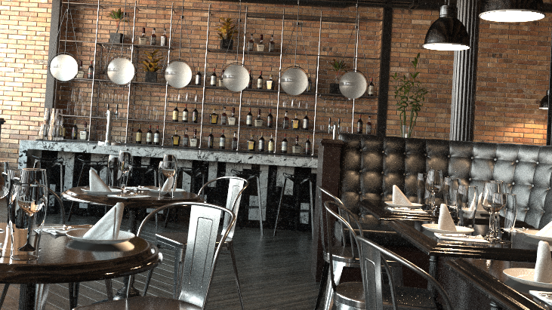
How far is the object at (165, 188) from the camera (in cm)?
413.7
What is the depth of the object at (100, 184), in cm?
385.5
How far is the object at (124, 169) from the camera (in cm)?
414.4
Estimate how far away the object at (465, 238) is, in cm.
290.4
